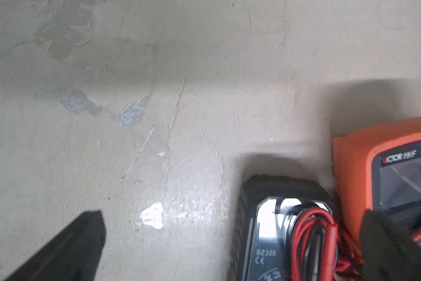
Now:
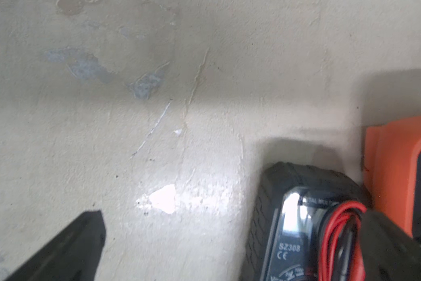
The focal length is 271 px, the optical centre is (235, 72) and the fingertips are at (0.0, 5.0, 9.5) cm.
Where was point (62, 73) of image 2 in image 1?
[55, 110]
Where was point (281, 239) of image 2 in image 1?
[257, 246]
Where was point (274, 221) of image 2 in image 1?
[251, 229]
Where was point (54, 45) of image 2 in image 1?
[46, 86]
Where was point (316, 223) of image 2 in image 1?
[289, 229]
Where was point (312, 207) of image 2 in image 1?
[285, 215]
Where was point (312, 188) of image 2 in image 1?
[283, 197]
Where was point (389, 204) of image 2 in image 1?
[353, 207]
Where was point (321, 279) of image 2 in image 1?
[294, 280]
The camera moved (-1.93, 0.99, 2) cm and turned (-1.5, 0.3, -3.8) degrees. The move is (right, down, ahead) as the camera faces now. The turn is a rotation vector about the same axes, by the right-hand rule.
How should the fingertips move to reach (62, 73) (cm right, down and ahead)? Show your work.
Same point in image 1: (55, 110)
Lens distortion: small, but non-square pixels can throw off triangulation
Estimated depth ≈ 15.7 cm
Right of the camera = (x - centre x) × depth / focal length = (62 - 235) × 15.7 / 271 = -10.0 cm
Down from the camera = (y - centre y) × depth / focal length = (73 - 72) × 15.7 / 271 = 0.1 cm
Offset = (right, down, depth) - fingertips = (-10.0, 0.1, 15.7) - (0.0, 5.0, 9.5) = (-10.0, -4.9, 6.2) cm
Between the fingers? no
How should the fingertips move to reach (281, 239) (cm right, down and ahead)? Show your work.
Same point in image 1: (257, 246)
Lens distortion: small
With the camera's turn undone = (257, 246) rotated by (1.5, -0.3, 3.8) degrees = (244, 237)
Parallax in x = 244 - 281 = -37 px
Pixels from centre = 244 - 235 = 9 px
Depth = (focal length × move right - pixels from centre × move ahead) / parallax = (271 × (-1.93) - 9 × 2) / (-37) = (-523.03 - 18) / (-37) = -541.03 / (-37) = 14.6 cm
Right of the camera ≈ 2.4 cm
Down from the camera ≈ 8.5 cm
Offset = (right, down, depth) - fingertips = (2.4, 8.5, 14.6) - (0.0, 5.0, 9.5) = (2.4, 3.5, 5.1) cm
Between the fingers? no
